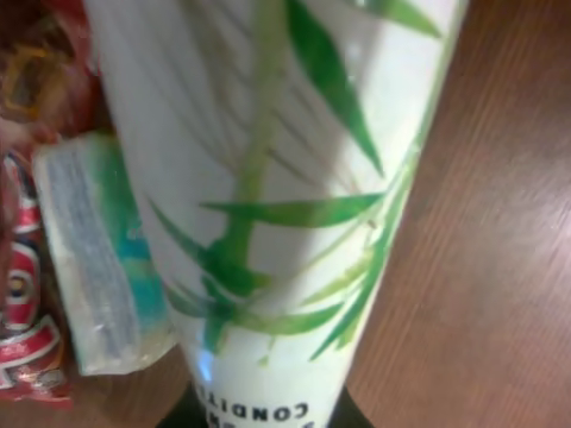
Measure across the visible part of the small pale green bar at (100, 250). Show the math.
Real size ≈ 7.6 cm
Opposite edges: (72, 140), (132, 371)
Apparent size = √((132 − 72)² + (371 − 140)²) = 239 px
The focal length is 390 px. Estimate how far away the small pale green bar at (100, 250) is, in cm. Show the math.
Distance from the camera = focal length × real size / apparent size = 390 × 7.6 / 239 = 12.4 cm
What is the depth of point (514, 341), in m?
0.16
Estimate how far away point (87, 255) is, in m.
0.12
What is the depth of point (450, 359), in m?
0.16
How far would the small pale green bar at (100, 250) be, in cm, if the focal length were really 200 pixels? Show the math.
Distance from the camera = focal length × real size / apparent size = 200 × 7.6 / 239 = 6.4 cm
